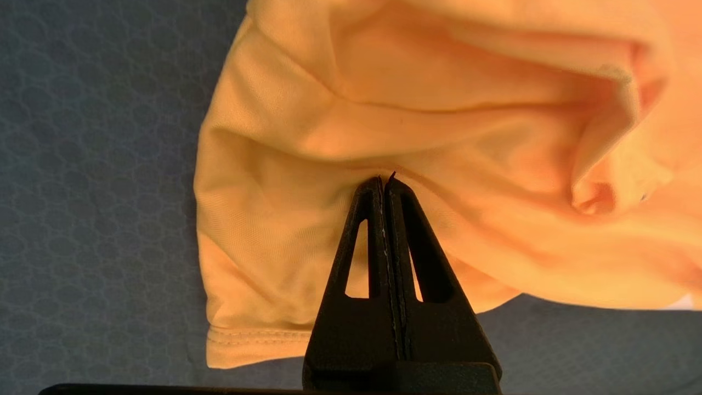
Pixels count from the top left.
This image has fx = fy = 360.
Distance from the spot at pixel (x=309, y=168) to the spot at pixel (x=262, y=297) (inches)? The distance is about 2.0 inches.
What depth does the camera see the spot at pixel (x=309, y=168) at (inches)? Looks like 4.5 inches.
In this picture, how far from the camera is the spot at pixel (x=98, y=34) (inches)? Roughly 3.7 inches.
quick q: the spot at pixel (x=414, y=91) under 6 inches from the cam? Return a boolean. True
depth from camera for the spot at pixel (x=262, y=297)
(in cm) Depth: 12.7 centimeters.
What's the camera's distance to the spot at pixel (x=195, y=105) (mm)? I'd estimate 107 millimeters.
